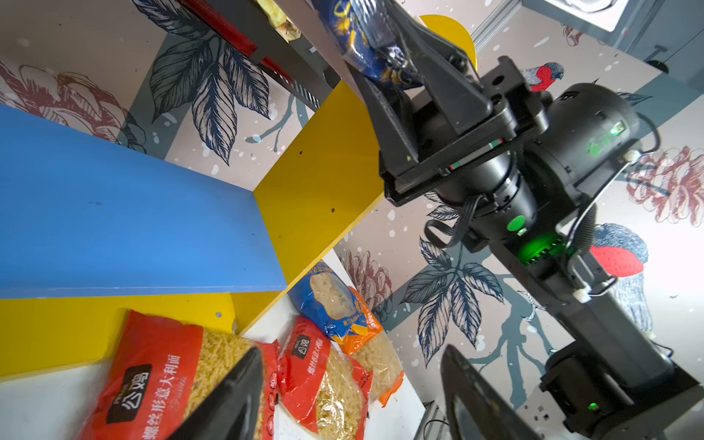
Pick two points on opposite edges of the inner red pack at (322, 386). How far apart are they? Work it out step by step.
Real span ≈ 14.9 cm
Edges: (295, 418), (348, 356)
Span in the image = √((348 − 295)² + (418 − 356)²) = 82 px
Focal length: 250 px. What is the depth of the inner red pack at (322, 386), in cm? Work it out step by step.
Distance = focal length × real span ÷ span in the image = 250 × 14.9 ÷ 82 = 45.4 cm
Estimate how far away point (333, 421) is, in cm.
41.9
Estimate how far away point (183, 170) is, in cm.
37.8
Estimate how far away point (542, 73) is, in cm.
69.8
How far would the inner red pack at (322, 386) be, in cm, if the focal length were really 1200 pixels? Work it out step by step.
Distance = focal length × real span ÷ span in the image = 1200 × 14.9 ÷ 82 = 218.0 cm
